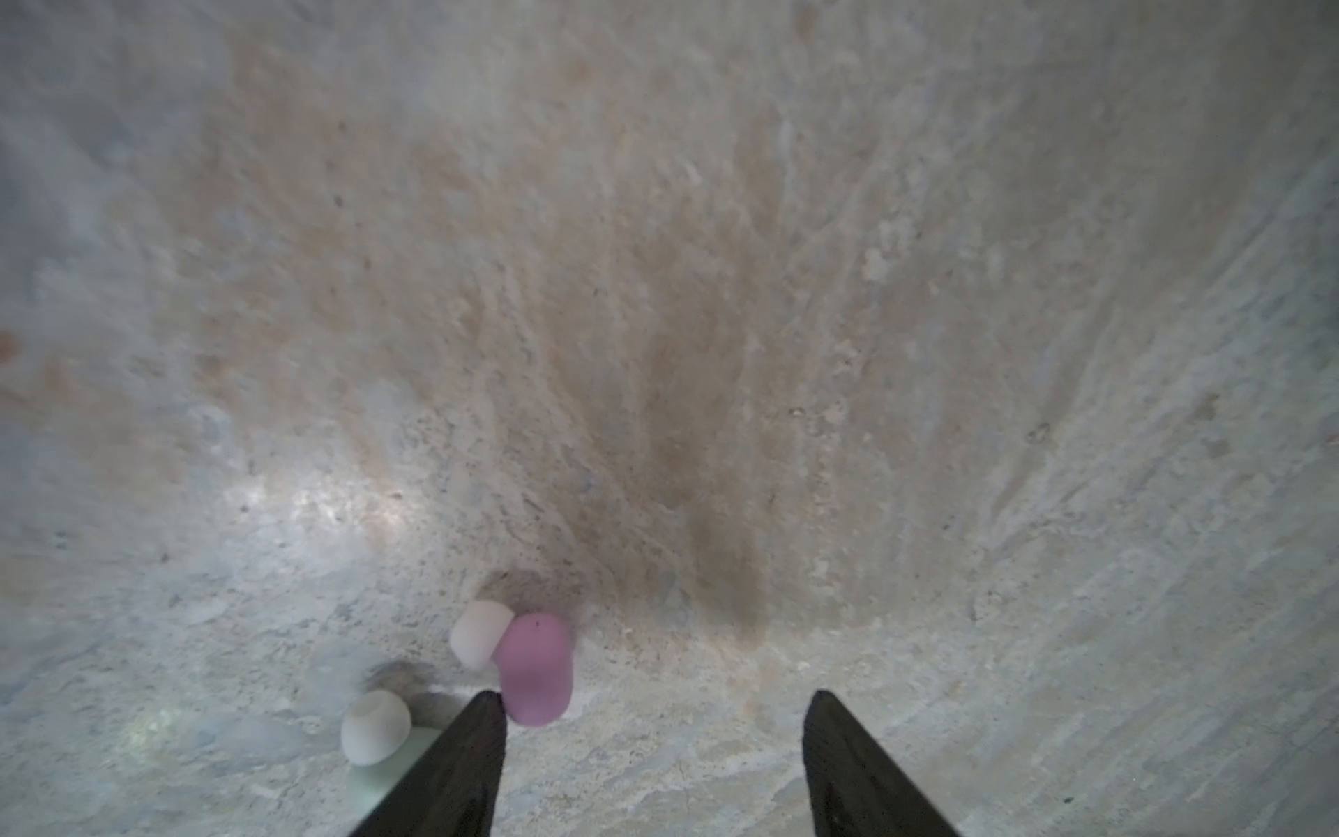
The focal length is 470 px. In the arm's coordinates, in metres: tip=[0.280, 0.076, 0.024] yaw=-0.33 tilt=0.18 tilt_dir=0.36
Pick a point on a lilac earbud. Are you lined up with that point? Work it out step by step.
Lilac earbud: pixel (535, 667)
Where the gripper would land: (631, 666)
Gap right in the picture ≈ -0.020 m
Gap up in the picture ≈ 0.011 m
Picture right, in the arm's axes = (cos(yaw), sin(yaw)) = (cos(-0.33), sin(-0.33)) = (0.946, -0.324)
Picture up, in the arm's axes = (-sin(yaw), cos(yaw)) = (0.324, 0.946)
Move = gap right * picture right + gap up * picture up = -0.020 * (0.946, -0.324) + 0.011 * (0.324, 0.946) = (-0.015, 0.017) m
New position = tip + move = (0.280, 0.076) + (-0.015, 0.017) = (0.265, 0.093) m
Distance to move = sqrt((-0.015)^2 + 0.017^2) = 0.023 m
Lined up (within 0.02 m)? 0.023 >= 0.02, so no
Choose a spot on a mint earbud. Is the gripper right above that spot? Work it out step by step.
Mint earbud: pixel (377, 768)
Where the gripper would land: (631, 666)
Gap right in the picture ≈ -0.052 m
Gap up in the picture ≈ -0.007 m
Picture right, in the arm's axes = (cos(yaw), sin(yaw)) = (cos(-0.33), sin(-0.33)) = (0.946, -0.324)
Picture up, in the arm's axes = (-sin(yaw), cos(yaw)) = (0.324, 0.946)
Move = gap right * picture right + gap up * picture up = -0.052 * (0.946, -0.324) + (-0.007) * (0.324, 0.946) = (-0.051, 0.010) m
New position = tip + move = (0.280, 0.076) + (-0.051, 0.010) = (0.229, 0.086) m
Distance to move = sqrt((-0.051)^2 + 0.010^2) = 0.052 m
Lined up (within 0.02 m)? 0.052 >= 0.02, so no
